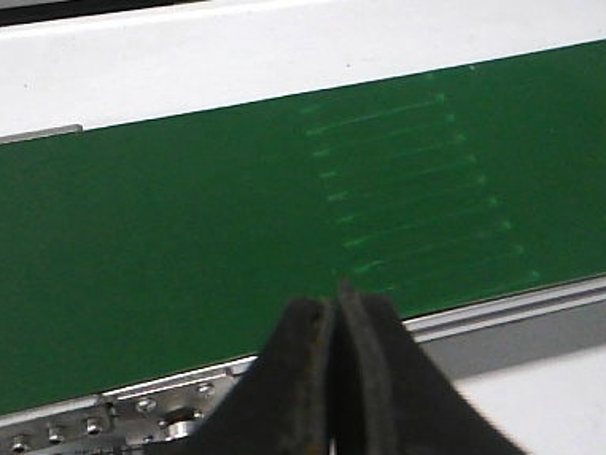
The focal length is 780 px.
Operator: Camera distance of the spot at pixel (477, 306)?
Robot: 0.352 m
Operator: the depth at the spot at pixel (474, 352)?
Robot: 0.384 m
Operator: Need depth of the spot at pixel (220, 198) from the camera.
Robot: 0.388 m
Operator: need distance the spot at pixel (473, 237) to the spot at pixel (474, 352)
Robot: 0.057 m
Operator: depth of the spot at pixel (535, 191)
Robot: 0.386 m
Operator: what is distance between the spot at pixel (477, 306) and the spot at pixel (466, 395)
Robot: 0.072 m
